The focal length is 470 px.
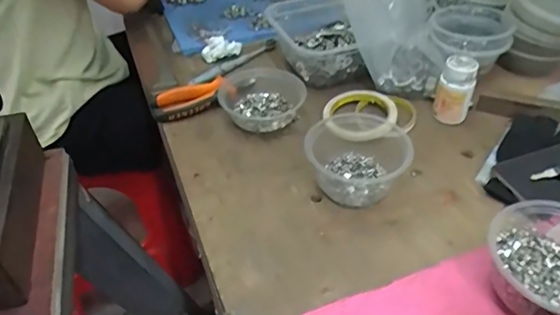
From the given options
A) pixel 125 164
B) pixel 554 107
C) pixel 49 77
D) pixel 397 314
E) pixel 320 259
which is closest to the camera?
pixel 397 314

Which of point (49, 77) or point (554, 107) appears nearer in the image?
point (554, 107)

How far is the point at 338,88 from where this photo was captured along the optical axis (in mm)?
692

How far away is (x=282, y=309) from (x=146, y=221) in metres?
0.73

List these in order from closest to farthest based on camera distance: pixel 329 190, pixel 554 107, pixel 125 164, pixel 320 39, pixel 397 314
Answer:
1. pixel 397 314
2. pixel 329 190
3. pixel 554 107
4. pixel 320 39
5. pixel 125 164

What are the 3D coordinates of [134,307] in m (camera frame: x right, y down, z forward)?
(-0.302, 0.311, 0.974)

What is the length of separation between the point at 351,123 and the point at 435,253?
0.18 m

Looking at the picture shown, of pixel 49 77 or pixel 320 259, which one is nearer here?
pixel 320 259

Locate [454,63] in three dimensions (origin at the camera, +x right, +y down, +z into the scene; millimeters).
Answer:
(215, -116, 578)

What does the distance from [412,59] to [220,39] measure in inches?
11.53

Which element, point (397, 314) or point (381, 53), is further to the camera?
point (381, 53)

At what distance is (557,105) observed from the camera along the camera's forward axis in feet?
1.97

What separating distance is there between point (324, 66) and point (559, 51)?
1.088 feet

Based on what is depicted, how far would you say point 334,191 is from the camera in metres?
0.52

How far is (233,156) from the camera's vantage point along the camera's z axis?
0.57m

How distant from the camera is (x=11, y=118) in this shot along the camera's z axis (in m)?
0.58

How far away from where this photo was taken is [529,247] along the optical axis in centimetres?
40.6

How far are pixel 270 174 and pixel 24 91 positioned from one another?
1.660 ft

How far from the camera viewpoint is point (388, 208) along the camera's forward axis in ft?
1.69

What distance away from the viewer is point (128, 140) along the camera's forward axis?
0.93m

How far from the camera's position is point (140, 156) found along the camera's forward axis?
96.6 centimetres

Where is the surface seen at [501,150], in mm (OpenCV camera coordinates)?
(265, -9, 561)

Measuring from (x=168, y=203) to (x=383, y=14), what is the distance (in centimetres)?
68.1
